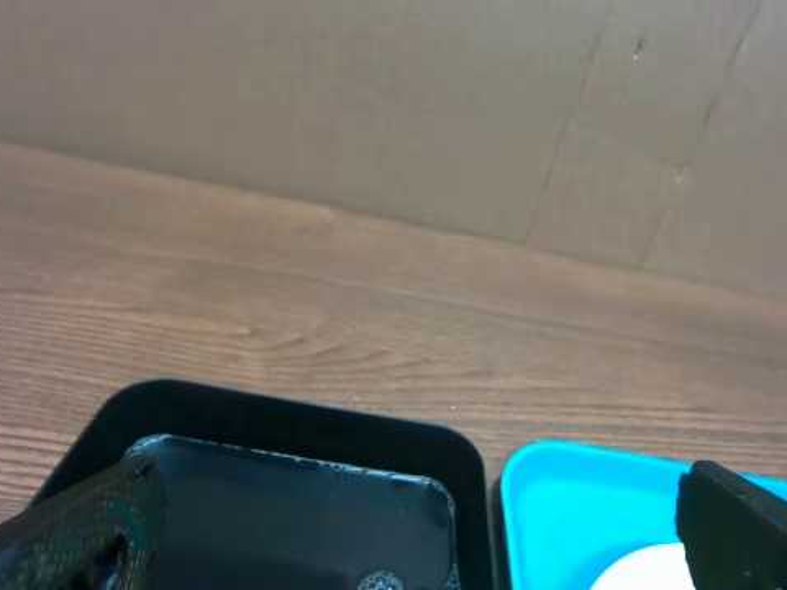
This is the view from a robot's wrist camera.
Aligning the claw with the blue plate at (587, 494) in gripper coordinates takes 100 mm to the right and 177 mm down.
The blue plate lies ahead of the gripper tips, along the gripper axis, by 165 mm.
